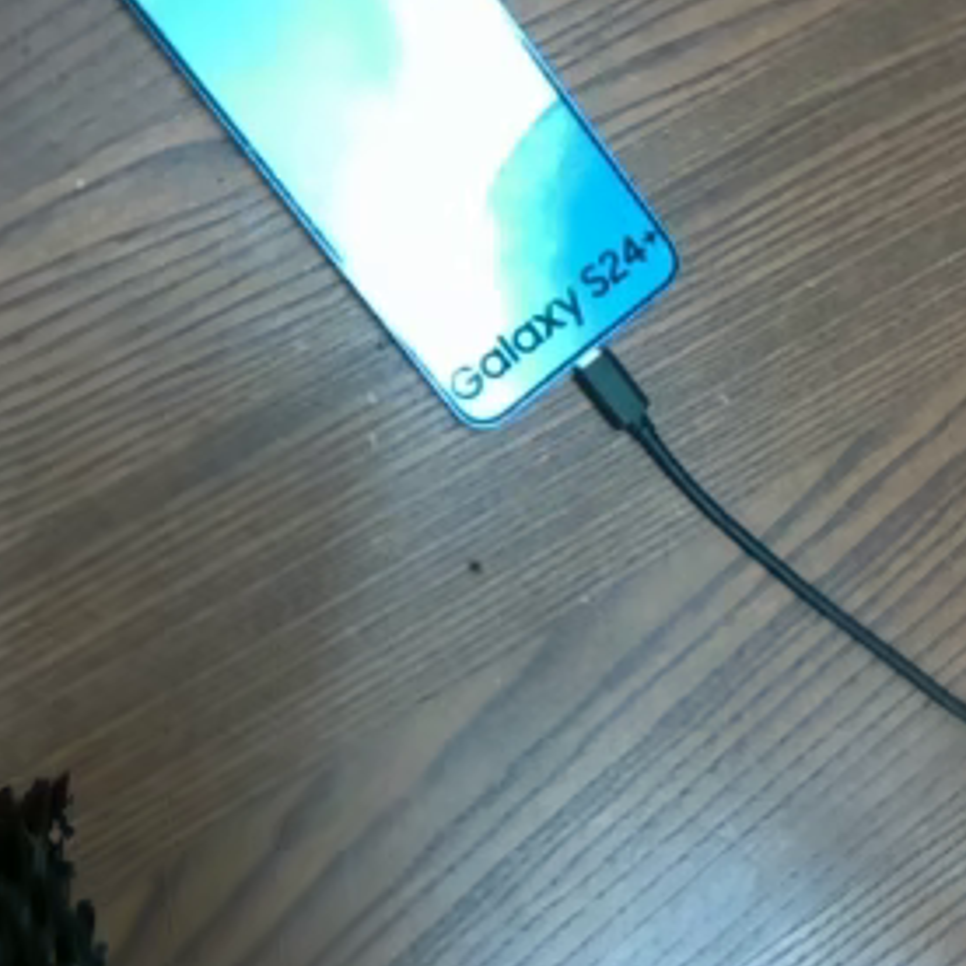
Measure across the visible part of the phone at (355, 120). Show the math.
Physical size ≈ 7.5 cm
Opposite edges: (275, 184), (503, 4)
Size in pixels = √((503 - 275)² + (184 - 4)²) = 290 px
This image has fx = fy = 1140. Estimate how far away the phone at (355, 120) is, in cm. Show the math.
Depth = focal length · physical size / size in pixels = 1140 · 7.5 / 290 = 29.5 cm
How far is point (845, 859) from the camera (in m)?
0.349
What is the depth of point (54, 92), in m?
0.278
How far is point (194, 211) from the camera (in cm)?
28.8
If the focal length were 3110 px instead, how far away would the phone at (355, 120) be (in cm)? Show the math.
Depth = focal length · physical size / size in pixels = 3110 · 7.5 / 290 = 80.4 cm
